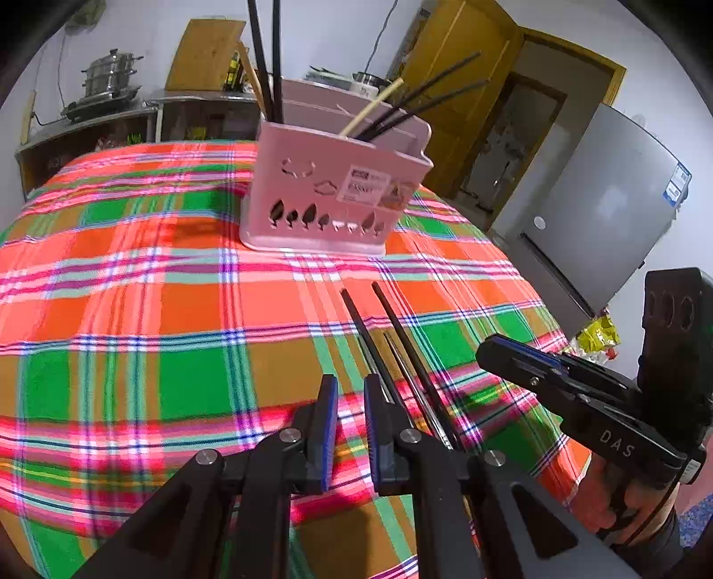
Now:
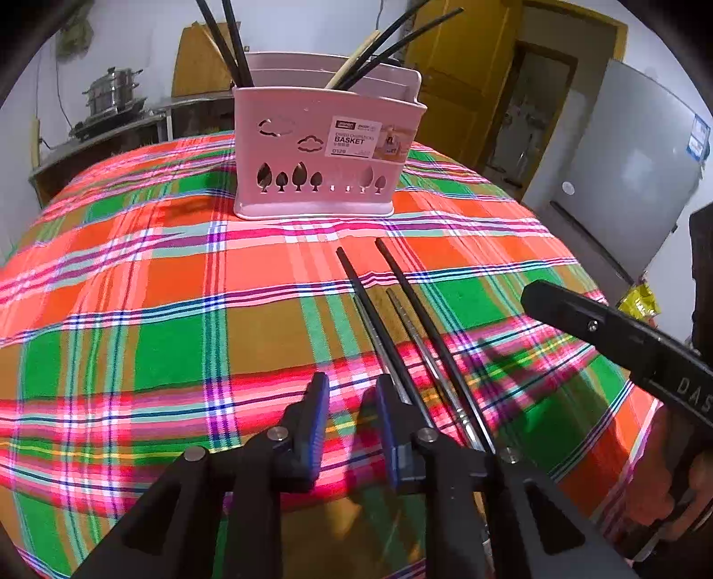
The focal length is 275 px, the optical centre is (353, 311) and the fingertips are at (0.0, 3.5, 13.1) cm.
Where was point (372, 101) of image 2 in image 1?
[388, 156]
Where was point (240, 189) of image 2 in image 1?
[251, 219]
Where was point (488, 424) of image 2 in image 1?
[465, 445]
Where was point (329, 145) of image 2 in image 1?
[342, 191]
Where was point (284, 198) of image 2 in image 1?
[291, 233]
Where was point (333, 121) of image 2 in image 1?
[349, 170]
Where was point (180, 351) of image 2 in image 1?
[205, 382]
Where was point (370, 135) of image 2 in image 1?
[379, 185]
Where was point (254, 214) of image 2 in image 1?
[261, 245]
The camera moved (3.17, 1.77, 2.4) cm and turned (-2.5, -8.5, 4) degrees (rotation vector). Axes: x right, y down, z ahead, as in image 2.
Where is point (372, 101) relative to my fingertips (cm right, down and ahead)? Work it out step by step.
Match in image 1: (388, 156)
Lens distortion: large, but it mostly cancels out here
With the camera's turn undone = (388, 156) rotated by (2.5, 8.5, -4) degrees = (420, 131)
Shift in x = 420 - 372 = 48 px
Pixels from centre = 420 - 353 = 67 px
Depth = (focal length * move right - pixels from centre * move ahead) / shift = (275 * 3.17 - 67 * 2.4) / 48 = (871.75 - 160.8) / 48 = 710.95 / 48 = 14.8 cm
Right of the camera ≈ 1.3 cm
Down from the camera ≈ -14.5 cm
From the fingertips = (right, down, depth) - fingertips = (1.3, -14.5, 14.8) - (0.0, 3.5, 13.1) = (1.3, -18.0, 1.7) cm
Between the fingers? no
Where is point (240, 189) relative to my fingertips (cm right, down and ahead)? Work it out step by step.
Match in image 1: (251, 219)
Lens distortion: too large to triangulate
Estimated depth ≈ 19.0 cm
Right of the camera ≈ -9.0 cm
Down from the camera ≈ -9.7 cm
From the fingertips = (right, down, depth) - fingertips = (-9.0, -9.7, 19.0) - (0.0, 3.5, 13.1) = (-9.0, -13.2, 5.9) cm
Between the fingers? no
